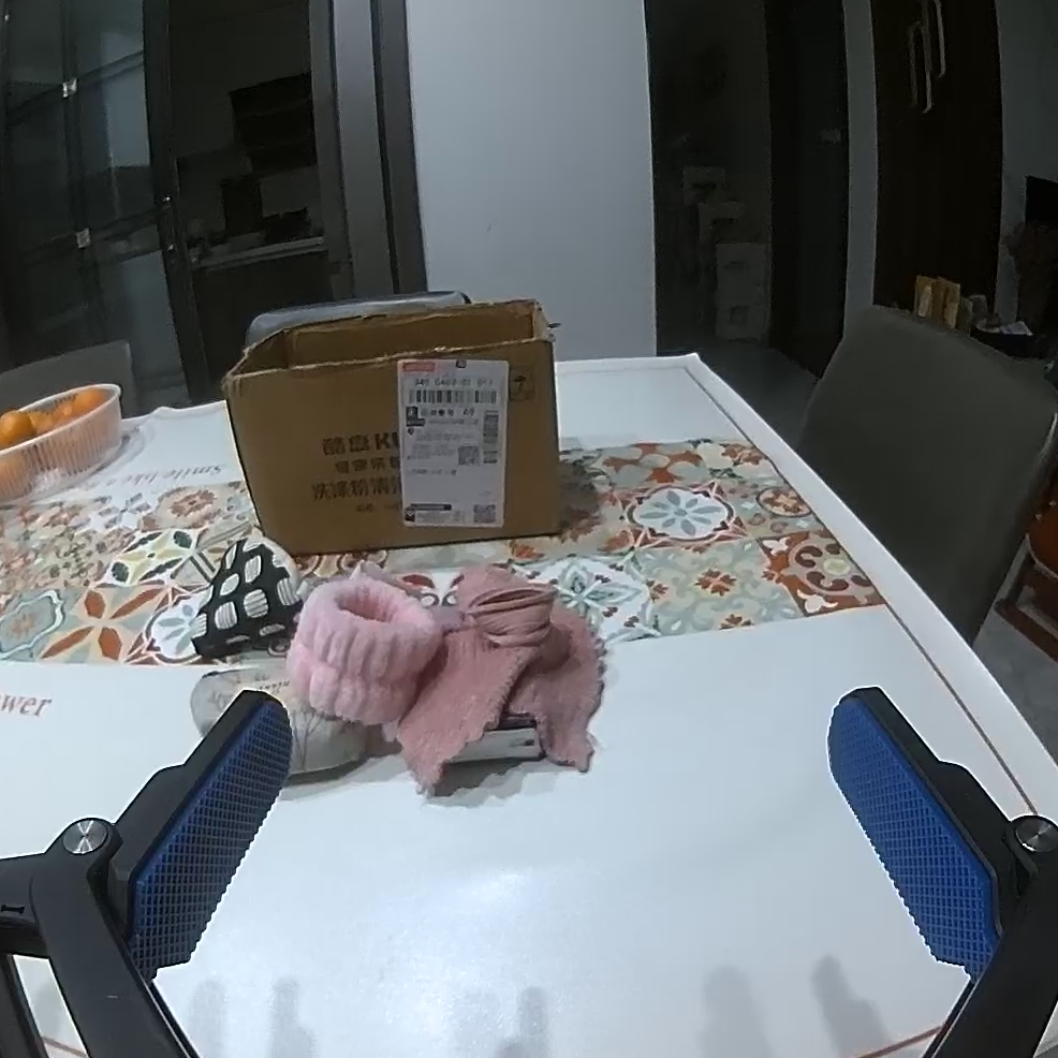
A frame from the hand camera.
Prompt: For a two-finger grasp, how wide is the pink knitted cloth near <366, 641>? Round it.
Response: 0.07 meters

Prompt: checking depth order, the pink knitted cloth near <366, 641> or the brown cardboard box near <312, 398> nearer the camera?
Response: the pink knitted cloth

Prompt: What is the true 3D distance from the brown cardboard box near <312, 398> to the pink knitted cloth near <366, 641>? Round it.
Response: 0.21 meters

